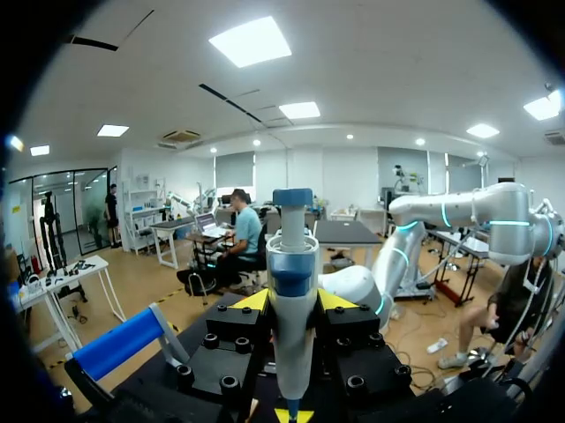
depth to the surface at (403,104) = 2.08 m
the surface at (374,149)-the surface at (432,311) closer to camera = the surface at (432,311)
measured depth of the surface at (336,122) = 3.33 m
